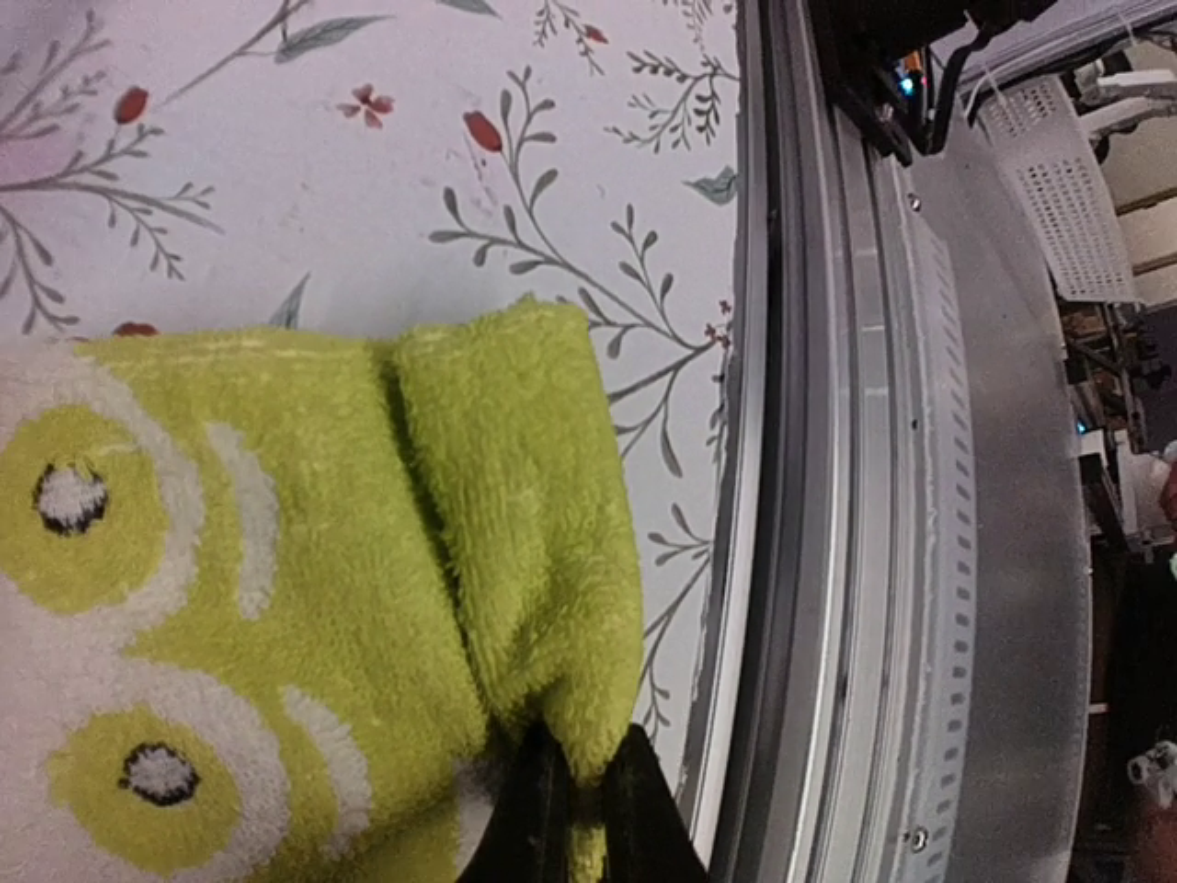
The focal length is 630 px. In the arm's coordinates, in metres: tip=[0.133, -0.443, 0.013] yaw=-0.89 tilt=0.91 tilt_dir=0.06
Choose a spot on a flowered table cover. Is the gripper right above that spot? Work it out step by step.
Flowered table cover: pixel (344, 166)
Going straight down, the gripper lands at: (549, 738)
Offset right in the picture ≈ -0.046 m
Offset up in the picture ≈ 0.098 m
Picture right, in the arm's axes = (cos(yaw), sin(yaw)) = (cos(-0.89), sin(-0.89)) = (0.629, -0.777)
Picture up, in the arm's axes = (-sin(yaw), cos(yaw)) = (0.777, 0.629)
Move = offset right × picture right + offset up × picture up = -0.046 × (0.629, -0.777) + 0.098 × (0.777, 0.629) = (0.047, 0.097) m
Target = tip + move = (0.133, -0.443) + (0.047, 0.097) = (0.180, -0.346) m
Distance to move = √(0.047² + 0.097²) = 0.108 m
Lined up (within 0.02 m)? 0.108 ≥ 0.02, so no
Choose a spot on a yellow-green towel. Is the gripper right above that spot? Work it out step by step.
Yellow-green towel: pixel (304, 561)
Going straight down, the gripper lands at: (549, 738)
Offset right in the picture ≈ -0.046 m
Offset up in the picture ≈ 0.029 m
Picture right, in the arm's axes = (cos(yaw), sin(yaw)) = (cos(-0.89), sin(-0.89)) = (0.629, -0.777)
Picture up, in the arm's axes = (-sin(yaw), cos(yaw)) = (0.777, 0.629)
Move = offset right × picture right + offset up × picture up = -0.046 × (0.629, -0.777) + 0.029 × (0.777, 0.629) = (-0.006, 0.054) m
Target = tip + move = (0.133, -0.443) + (-0.006, 0.054) = (0.127, -0.389) m
Distance to move = √((-0.006)² + 0.054²) = 0.054 m
Lined up (within 0.02 m)? 0.054 ≥ 0.02, so no
